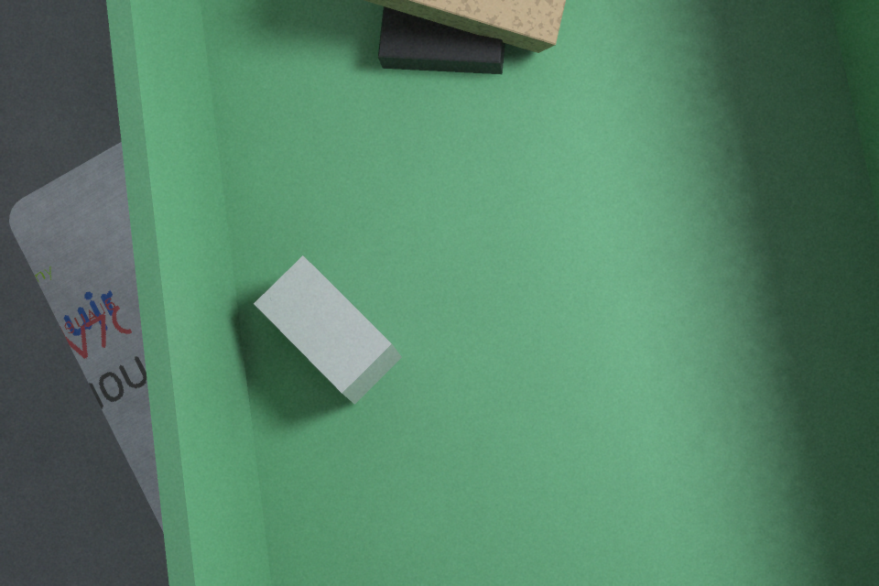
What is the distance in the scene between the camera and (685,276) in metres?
0.886

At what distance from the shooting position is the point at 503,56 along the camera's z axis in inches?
36.26

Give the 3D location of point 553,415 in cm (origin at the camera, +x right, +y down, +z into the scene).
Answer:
(6.5, 7.0, 87.7)

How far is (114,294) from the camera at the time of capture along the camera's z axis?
3.026 ft

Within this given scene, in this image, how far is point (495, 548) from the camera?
86.5cm

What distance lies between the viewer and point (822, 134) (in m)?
0.895

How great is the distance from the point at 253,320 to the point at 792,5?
1.215 feet

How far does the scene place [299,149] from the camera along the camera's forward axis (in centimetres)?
92.9

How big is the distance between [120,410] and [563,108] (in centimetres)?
31.7

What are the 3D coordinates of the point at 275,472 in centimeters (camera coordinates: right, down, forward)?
(-9.5, 10.4, 88.8)

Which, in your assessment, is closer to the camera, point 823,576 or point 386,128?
point 823,576

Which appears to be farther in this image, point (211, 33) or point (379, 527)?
point (211, 33)

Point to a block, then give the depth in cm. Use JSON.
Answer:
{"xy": [328, 330], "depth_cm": 85.8}

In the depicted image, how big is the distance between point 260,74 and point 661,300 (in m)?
0.280

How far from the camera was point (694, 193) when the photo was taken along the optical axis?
0.896m

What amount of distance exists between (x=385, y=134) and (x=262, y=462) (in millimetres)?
209

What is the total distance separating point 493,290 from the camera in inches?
35.31
